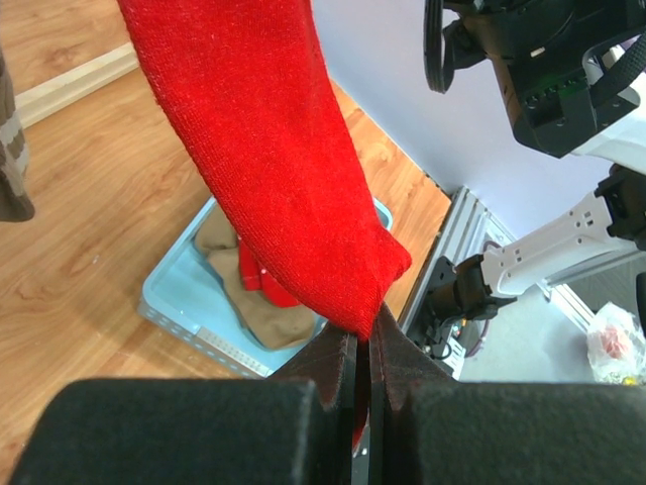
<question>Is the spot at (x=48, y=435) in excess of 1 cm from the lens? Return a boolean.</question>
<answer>true</answer>
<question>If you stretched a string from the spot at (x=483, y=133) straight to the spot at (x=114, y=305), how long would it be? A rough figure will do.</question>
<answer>69 cm</answer>
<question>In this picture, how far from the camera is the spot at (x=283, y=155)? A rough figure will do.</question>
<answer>10 cm</answer>
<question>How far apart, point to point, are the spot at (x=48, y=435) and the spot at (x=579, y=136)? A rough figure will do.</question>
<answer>29 cm</answer>
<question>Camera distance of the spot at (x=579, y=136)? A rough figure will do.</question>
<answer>25 cm</answer>
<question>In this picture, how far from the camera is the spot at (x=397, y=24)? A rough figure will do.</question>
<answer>76 cm</answer>
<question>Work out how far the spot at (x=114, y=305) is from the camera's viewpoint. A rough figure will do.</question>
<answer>47 cm</answer>
